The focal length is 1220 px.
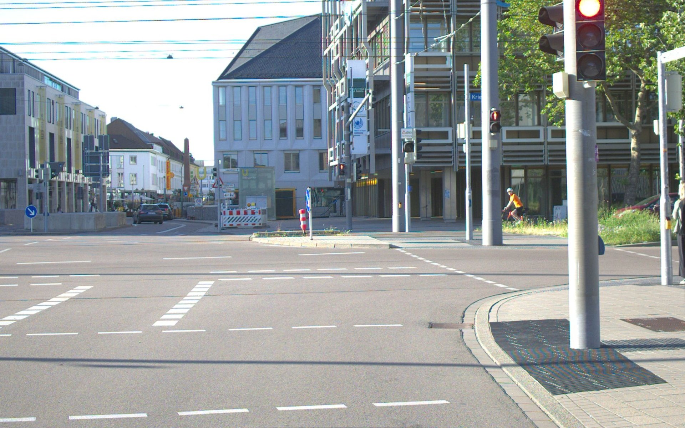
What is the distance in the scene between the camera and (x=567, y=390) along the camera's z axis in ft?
30.3

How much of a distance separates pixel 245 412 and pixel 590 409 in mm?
2400

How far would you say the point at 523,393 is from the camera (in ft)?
30.0

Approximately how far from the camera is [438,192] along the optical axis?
7462 cm

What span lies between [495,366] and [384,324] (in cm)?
328

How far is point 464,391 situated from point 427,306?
6.60 metres

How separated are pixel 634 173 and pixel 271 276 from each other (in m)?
53.3

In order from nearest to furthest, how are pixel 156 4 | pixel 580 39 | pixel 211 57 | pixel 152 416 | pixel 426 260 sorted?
pixel 152 416 < pixel 426 260 < pixel 156 4 < pixel 211 57 < pixel 580 39

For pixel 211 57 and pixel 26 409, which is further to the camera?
pixel 211 57

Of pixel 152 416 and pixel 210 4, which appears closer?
pixel 152 416

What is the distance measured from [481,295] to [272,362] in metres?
7.28

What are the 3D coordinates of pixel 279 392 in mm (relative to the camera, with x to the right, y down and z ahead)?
(-458, 1369, 9237)

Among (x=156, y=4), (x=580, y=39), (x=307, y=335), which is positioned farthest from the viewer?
(x=580, y=39)

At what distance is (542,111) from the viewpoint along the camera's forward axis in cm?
6762

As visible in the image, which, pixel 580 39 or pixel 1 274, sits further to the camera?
pixel 580 39

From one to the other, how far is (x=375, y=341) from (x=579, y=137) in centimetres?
5568

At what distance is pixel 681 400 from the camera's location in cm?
855

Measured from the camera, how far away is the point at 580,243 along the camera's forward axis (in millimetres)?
29704

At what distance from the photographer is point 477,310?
1533 centimetres

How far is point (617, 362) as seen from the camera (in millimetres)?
10580

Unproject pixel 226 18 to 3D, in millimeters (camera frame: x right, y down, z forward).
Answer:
(-3442, -5740, 37015)

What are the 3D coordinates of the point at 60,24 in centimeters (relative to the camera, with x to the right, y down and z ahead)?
(-834, -551, 3648)

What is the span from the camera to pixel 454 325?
13.8m
